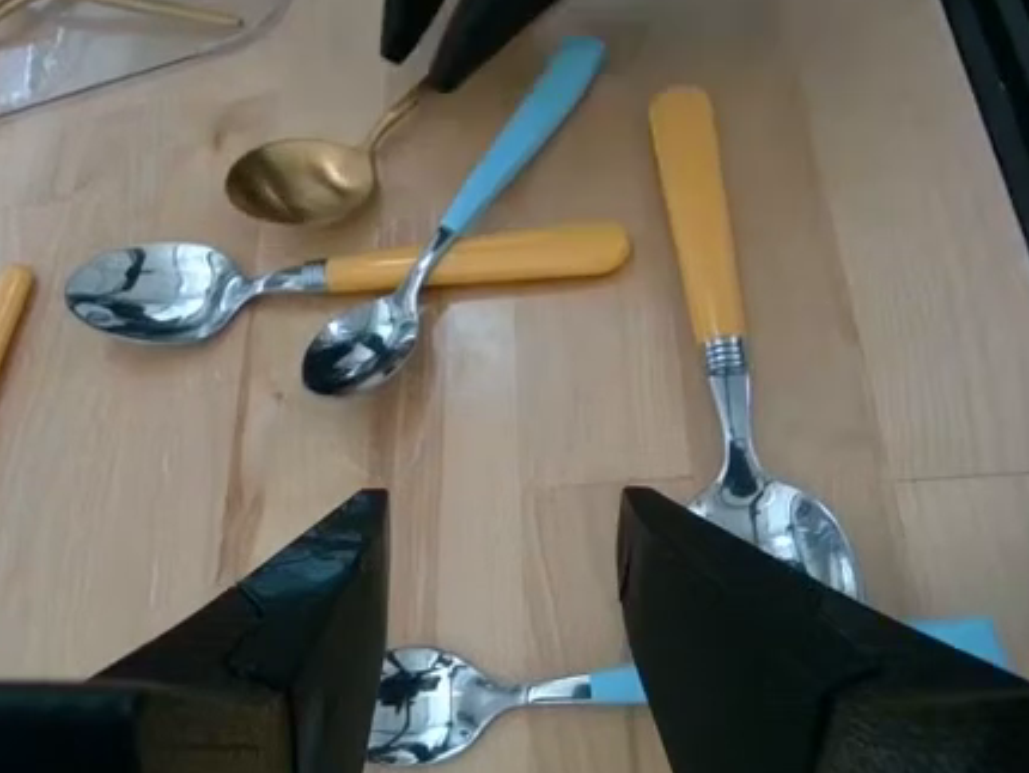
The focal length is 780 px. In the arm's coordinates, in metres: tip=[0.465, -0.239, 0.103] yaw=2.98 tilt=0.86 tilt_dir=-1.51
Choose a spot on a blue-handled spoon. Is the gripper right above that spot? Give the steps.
Blue-handled spoon: at (446, 676)
Where the gripper would land: (565, 651)
Gap right in the picture ≈ -0.030 m
Gap up in the picture ≈ -0.005 m
Picture right, in the arm's axes = (cos(yaw), sin(yaw)) = (cos(2.98), sin(2.98)) = (-0.987, 0.161)
Picture up, in the arm's axes = (-sin(yaw), cos(yaw)) = (-0.161, -0.987)
Move = gap right · picture right + gap up · picture up = -0.030 · (-0.987, 0.161) + (-0.005) · (-0.161, -0.987) = (0.030, 0.000) m
New position = tip + move = (0.465, -0.239) + (0.030, 0.000) = (0.495, -0.239) m
Length of the move = √(0.030² + 0.000²) = 0.030 m
Lined up (within 0.02 m)? 0.030 ≥ 0.02, so no
